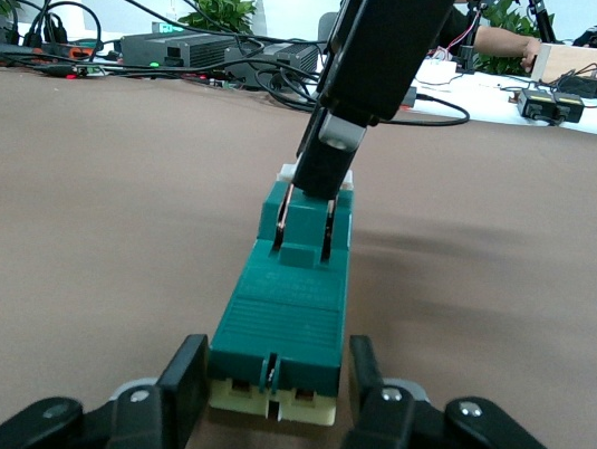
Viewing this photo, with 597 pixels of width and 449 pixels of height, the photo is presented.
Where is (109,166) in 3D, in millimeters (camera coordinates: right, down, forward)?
(-150, -46, 348)

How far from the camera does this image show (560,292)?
23.4cm

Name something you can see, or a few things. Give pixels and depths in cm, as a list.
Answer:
- load switch [288,309]: 15.8 cm

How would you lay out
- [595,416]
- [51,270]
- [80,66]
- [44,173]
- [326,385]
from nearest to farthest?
[326,385], [595,416], [51,270], [44,173], [80,66]

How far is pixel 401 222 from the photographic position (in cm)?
29.7

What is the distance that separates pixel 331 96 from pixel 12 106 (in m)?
0.459

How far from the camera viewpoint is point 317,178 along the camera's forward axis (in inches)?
7.56

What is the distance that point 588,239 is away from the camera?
0.962 ft

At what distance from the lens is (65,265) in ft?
0.747

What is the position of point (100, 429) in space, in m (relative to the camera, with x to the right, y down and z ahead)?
(-0.049, 0.051, 0.111)

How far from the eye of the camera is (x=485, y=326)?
205 mm

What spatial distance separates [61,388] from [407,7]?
0.604 feet

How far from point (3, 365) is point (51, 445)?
3.41 inches

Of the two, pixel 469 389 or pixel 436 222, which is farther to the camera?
pixel 436 222

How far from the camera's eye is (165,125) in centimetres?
45.8

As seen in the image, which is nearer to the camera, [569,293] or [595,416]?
[595,416]

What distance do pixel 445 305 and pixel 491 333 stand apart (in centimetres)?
2.5

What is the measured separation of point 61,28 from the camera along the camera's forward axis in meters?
0.756
